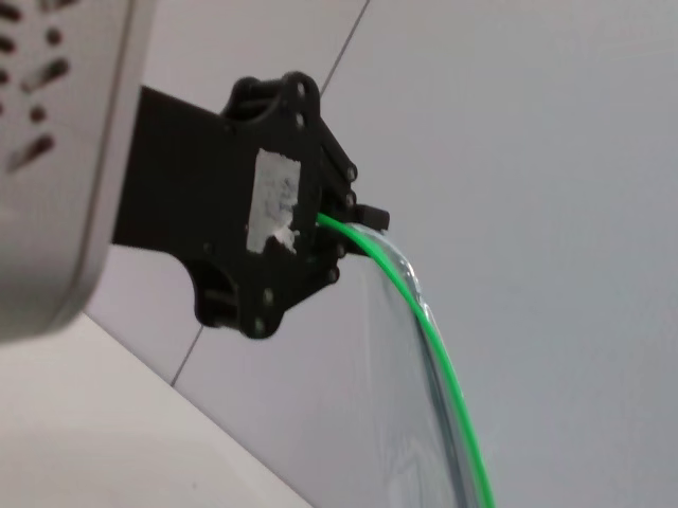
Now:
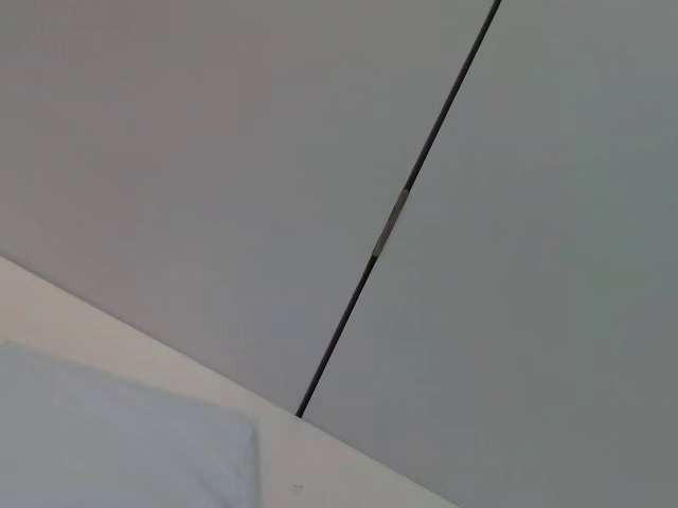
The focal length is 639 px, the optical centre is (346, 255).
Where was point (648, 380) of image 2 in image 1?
out of view
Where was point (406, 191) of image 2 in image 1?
out of view
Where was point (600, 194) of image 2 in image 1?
out of view
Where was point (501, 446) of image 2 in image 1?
out of view
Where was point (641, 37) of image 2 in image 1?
out of view
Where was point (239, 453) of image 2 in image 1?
out of view
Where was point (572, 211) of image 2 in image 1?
out of view
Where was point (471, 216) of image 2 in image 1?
out of view
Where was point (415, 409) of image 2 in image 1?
out of view
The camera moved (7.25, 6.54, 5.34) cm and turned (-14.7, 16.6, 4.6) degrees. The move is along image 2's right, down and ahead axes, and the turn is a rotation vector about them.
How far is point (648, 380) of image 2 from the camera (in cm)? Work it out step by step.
In image 1: out of view, so can't triangulate
Depth ≈ 37.1 cm
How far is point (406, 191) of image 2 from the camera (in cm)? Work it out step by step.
In image 1: out of view, so can't triangulate
Depth ≈ 39.7 cm
